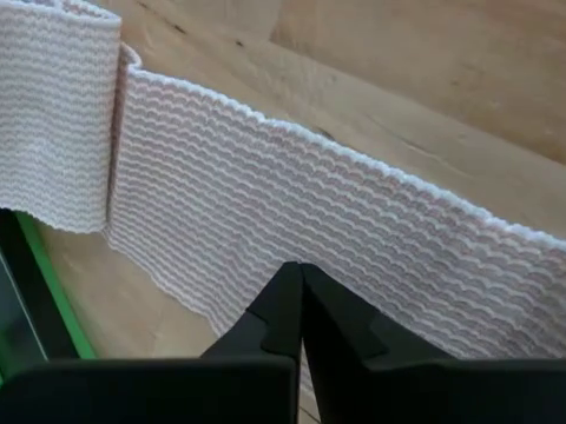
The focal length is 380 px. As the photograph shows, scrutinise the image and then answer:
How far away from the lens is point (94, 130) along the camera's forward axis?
126 millimetres

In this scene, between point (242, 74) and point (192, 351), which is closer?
point (242, 74)

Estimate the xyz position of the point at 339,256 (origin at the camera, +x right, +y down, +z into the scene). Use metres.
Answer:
(0.015, 0.012, 0.102)

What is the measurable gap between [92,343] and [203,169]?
117 mm

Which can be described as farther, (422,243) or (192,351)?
(192,351)

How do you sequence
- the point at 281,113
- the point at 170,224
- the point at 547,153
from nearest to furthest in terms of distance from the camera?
the point at 547,153 → the point at 281,113 → the point at 170,224

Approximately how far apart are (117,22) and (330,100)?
0.072 meters

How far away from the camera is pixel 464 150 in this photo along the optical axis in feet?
0.281

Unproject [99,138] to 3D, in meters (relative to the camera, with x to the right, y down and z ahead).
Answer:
(-0.062, -0.025, 0.127)

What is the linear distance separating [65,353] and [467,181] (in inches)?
6.96

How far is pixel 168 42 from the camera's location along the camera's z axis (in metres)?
0.120

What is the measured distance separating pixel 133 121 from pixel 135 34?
3.0cm

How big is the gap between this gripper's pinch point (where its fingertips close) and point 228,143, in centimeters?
4.5

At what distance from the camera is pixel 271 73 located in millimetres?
105

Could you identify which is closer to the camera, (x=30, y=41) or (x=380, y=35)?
(x=380, y=35)

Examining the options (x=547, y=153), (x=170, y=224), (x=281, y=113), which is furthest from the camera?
(x=170, y=224)

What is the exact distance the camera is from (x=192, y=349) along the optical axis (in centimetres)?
14.3

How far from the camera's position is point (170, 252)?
0.135 meters

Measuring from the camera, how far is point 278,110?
10.6 centimetres

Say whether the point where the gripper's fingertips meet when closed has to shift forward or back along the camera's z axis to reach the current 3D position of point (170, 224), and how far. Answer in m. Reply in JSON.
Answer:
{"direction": "forward", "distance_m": 0.022}

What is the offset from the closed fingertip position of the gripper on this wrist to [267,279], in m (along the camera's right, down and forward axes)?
(-0.011, 0.001, 0.006)

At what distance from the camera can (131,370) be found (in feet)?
0.113

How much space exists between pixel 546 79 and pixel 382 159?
0.115 ft

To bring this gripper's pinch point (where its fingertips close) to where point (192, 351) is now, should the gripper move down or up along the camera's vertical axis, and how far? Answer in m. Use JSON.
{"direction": "down", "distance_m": 0.034}

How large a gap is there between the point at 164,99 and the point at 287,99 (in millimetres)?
41

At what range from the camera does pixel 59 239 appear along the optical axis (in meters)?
0.173

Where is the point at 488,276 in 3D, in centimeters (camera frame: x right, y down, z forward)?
(4.5, 1.4, 8.5)
